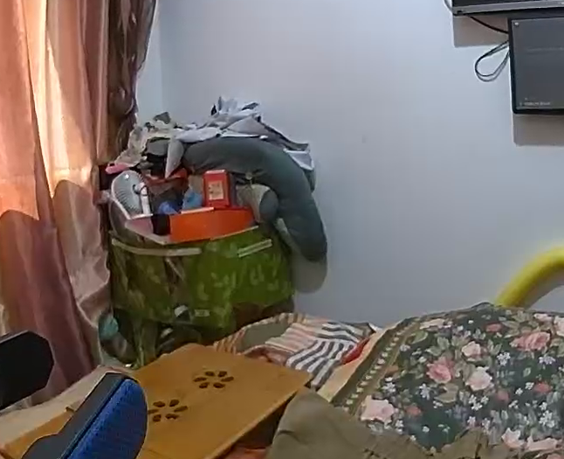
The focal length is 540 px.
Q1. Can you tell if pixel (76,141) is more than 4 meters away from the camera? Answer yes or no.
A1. no

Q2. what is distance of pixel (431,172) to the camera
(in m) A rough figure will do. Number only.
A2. 1.7

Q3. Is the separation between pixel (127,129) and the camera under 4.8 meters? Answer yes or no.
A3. yes

